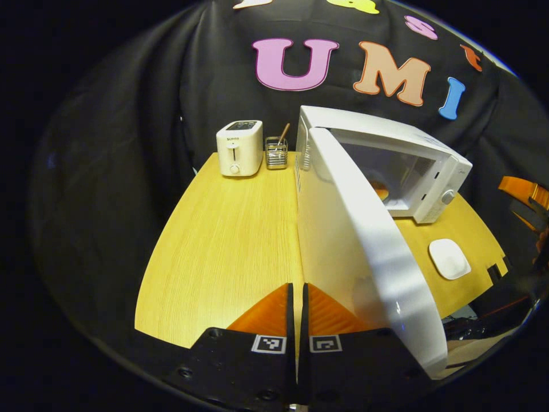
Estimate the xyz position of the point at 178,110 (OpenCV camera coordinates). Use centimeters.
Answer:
(-41.9, -44.8, 59.3)

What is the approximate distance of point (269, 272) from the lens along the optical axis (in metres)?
0.317

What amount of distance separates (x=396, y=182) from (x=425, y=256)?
248 mm

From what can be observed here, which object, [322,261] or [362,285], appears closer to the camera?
[362,285]

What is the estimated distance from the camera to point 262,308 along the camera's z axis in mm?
102

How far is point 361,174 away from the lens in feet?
0.517

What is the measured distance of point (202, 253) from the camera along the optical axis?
34.5 centimetres

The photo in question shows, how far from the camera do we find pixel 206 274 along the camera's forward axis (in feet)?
1.004

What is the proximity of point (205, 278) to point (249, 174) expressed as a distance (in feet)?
1.221

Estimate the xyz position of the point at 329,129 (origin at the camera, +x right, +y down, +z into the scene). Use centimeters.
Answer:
(8.2, -13.8, 25.6)

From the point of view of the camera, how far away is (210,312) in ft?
0.810

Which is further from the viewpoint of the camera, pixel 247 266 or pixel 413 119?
pixel 413 119

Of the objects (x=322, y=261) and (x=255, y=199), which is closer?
(x=322, y=261)

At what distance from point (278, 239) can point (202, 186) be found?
0.309m

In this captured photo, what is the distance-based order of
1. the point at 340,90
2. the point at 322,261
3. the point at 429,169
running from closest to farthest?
the point at 322,261
the point at 429,169
the point at 340,90

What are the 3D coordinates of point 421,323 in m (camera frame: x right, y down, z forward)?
(0.076, 0.073, 0.054)

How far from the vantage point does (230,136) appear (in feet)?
1.544

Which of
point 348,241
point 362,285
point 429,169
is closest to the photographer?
point 362,285

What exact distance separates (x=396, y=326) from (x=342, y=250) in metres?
0.084

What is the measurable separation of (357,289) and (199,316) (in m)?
0.273

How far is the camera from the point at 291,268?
325 millimetres

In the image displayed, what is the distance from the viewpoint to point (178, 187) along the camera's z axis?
28.72 inches

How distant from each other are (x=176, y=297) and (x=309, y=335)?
0.975 ft
